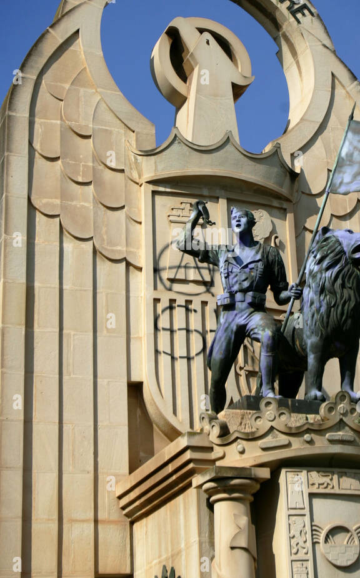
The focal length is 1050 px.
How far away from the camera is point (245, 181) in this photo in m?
17.7

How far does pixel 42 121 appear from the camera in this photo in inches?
691

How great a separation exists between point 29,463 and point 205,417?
134 inches

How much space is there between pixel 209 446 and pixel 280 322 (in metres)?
4.49

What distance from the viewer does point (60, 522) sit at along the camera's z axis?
50.4 feet

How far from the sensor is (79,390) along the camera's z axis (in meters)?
16.1

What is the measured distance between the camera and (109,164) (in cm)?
1755

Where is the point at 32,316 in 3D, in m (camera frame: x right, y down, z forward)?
(-2.27, 0.42, 16.29)

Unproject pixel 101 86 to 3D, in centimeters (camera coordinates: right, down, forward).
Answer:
(-134, -346, 1798)

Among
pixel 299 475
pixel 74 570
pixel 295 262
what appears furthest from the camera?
pixel 295 262

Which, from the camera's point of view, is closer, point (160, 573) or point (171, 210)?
point (160, 573)

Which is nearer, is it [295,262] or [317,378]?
[317,378]

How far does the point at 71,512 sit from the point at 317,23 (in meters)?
10.5

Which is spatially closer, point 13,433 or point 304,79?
point 13,433

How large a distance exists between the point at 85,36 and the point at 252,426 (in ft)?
27.3

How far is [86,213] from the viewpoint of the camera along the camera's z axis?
56.5ft

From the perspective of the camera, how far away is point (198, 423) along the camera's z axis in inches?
633

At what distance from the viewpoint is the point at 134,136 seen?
702 inches

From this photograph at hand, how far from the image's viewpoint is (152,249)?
1707 cm

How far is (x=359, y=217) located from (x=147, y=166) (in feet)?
13.9

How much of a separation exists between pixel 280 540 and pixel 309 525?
38cm

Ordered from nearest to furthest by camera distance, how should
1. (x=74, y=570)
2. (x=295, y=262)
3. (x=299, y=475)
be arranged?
(x=299, y=475) < (x=74, y=570) < (x=295, y=262)

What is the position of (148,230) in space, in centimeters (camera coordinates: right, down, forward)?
(-51, -95, 1717)
